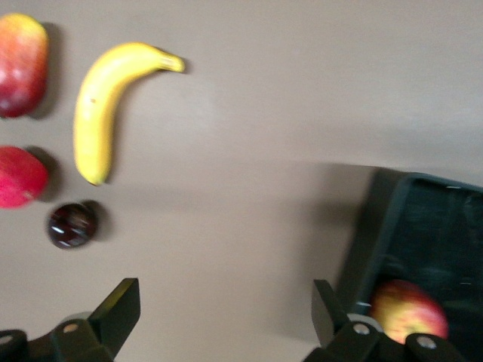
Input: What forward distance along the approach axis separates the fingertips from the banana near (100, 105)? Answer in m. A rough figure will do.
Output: 0.18 meters
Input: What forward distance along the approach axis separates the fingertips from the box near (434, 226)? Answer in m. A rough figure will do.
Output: 0.19 meters
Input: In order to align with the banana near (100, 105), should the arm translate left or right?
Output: Left
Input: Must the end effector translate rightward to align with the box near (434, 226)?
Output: Yes
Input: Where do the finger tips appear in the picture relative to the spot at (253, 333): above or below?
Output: Above
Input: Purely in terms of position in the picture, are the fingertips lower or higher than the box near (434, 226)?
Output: Lower
